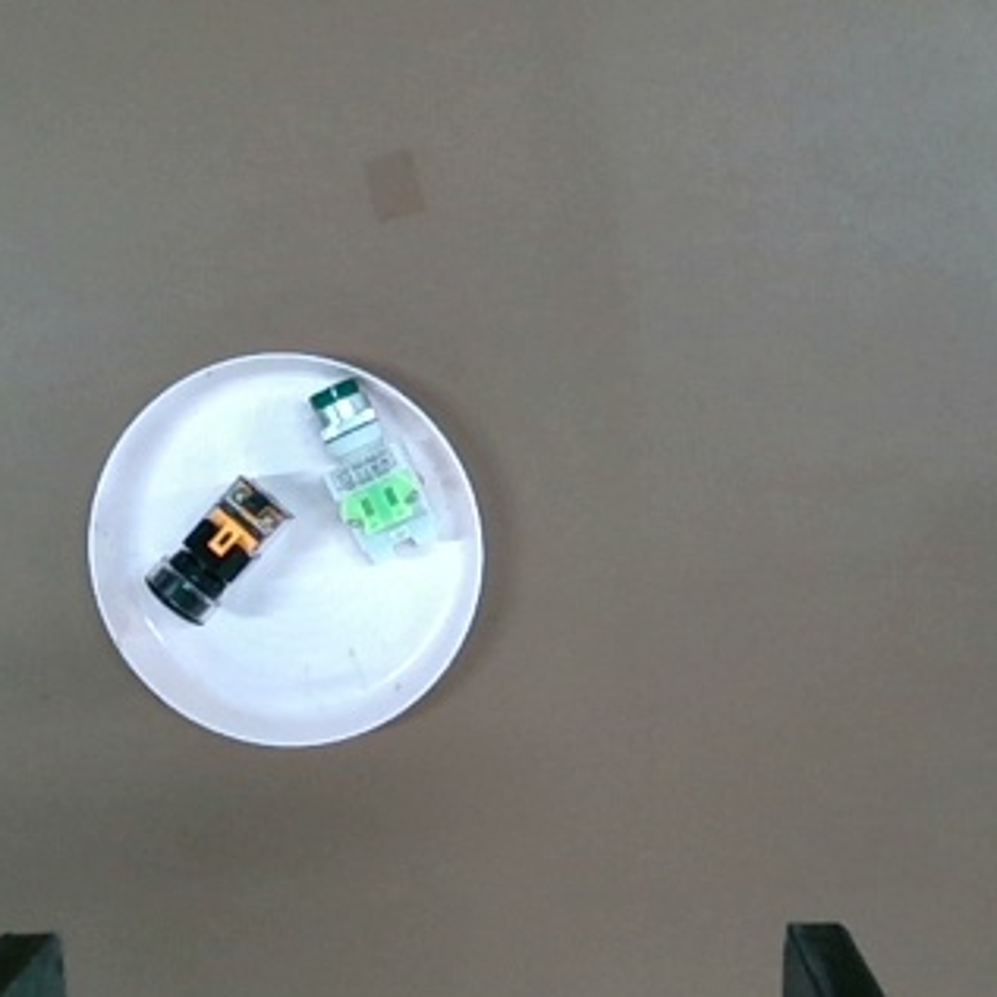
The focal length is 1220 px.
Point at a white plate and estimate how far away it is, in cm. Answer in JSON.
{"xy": [322, 646], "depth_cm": 58.8}
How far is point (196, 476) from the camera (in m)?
0.581
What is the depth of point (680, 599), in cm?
58.2
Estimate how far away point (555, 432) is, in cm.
57.6
